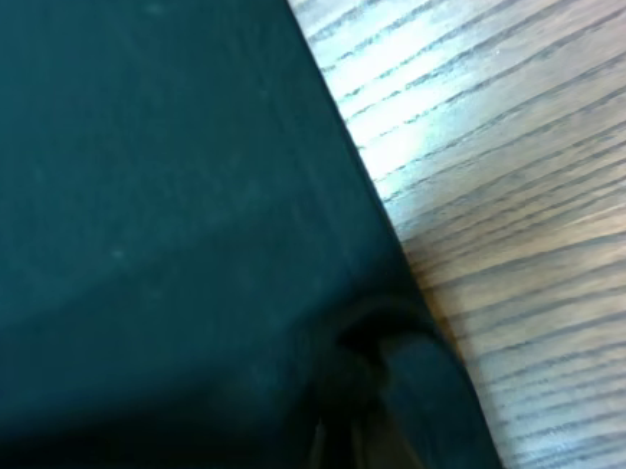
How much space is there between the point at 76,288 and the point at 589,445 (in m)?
0.203

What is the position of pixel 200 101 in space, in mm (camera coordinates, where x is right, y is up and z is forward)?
(-40, 48, 171)

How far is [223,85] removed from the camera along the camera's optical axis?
16.8cm

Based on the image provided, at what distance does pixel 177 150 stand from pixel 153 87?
2.4cm

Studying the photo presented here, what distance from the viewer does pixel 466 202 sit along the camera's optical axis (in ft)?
0.500

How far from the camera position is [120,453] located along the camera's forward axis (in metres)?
0.209

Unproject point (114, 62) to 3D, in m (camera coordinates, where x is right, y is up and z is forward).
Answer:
(-0.073, 0.063, 0.174)

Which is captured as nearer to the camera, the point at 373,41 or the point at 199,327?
the point at 373,41

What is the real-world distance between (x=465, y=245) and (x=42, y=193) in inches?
6.48

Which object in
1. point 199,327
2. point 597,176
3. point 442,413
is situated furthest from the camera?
point 199,327

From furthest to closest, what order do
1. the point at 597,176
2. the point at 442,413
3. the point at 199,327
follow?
the point at 199,327
the point at 442,413
the point at 597,176

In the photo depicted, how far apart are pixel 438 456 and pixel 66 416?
0.161 m

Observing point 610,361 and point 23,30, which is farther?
point 23,30

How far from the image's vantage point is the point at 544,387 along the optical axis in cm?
15.4

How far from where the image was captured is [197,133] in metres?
0.174

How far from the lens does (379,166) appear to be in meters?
0.157

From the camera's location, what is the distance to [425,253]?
158 millimetres

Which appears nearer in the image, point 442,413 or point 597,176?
point 597,176

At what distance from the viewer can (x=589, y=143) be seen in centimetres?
14.1

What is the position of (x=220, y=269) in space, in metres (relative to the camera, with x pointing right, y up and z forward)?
(-0.035, -0.014, 0.182)

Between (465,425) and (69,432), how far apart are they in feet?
0.563

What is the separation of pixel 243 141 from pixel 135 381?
0.113 m

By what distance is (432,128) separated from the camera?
0.152m
